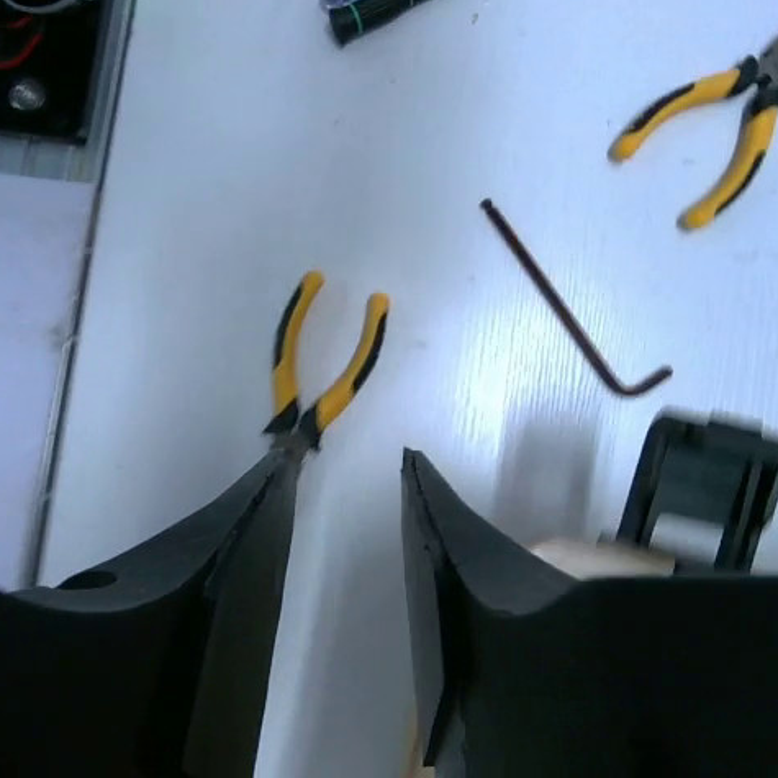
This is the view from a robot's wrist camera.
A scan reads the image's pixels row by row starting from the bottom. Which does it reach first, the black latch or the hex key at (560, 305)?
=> The black latch
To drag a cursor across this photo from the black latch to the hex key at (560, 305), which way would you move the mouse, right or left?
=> Left
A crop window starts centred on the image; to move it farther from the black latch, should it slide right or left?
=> Left
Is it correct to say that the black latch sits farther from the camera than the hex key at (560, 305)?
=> No
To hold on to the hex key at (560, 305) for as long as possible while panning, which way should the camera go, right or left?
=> Right
